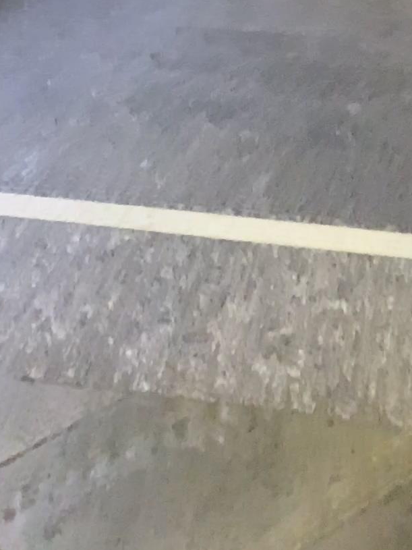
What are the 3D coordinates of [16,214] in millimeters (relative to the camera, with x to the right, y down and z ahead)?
(-306, -98, 1727)

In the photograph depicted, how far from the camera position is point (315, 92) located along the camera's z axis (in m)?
2.46

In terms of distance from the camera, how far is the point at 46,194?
76.0 inches

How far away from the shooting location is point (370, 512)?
4.59 ft

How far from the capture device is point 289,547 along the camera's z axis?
137cm

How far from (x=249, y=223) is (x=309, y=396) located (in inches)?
13.8

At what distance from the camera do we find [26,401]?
1.51m

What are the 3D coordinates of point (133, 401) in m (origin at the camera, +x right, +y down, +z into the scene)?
(-0.10, 0.17, 1.51)

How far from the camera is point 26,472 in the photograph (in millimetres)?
1441

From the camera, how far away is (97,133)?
7.26ft

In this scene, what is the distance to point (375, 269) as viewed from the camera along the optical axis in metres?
1.66

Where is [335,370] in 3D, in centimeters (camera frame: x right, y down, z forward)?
(18, 13, 153)

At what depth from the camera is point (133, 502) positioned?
1.41m
